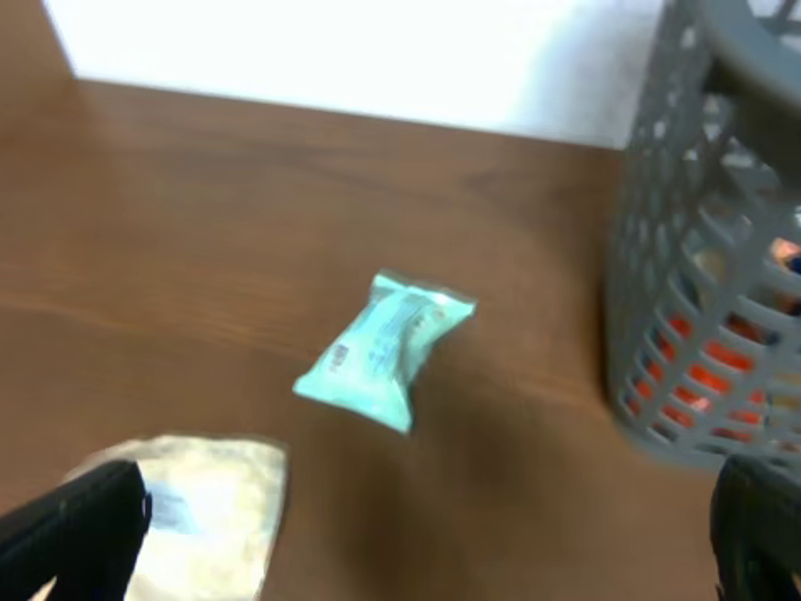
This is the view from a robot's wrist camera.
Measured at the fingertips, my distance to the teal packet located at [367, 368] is 10.9 inches.
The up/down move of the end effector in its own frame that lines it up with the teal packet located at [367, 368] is 5.2 inches down.
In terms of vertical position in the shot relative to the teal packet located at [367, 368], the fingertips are further down.
